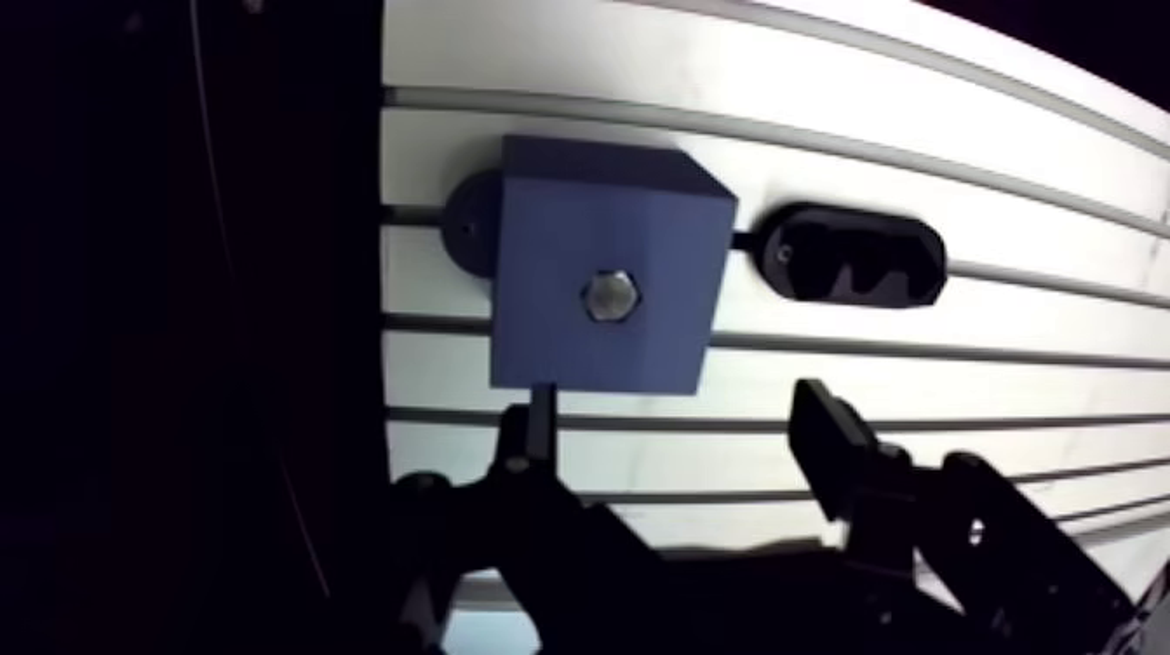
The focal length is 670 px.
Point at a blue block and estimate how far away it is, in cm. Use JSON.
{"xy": [672, 288], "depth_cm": 21.8}
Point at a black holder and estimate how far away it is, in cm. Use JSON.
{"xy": [852, 255], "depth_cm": 26.1}
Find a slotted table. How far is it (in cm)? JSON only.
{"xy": [975, 375], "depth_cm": 33.9}
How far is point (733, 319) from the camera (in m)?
0.31
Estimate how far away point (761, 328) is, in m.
0.31
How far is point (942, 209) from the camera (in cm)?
28.6
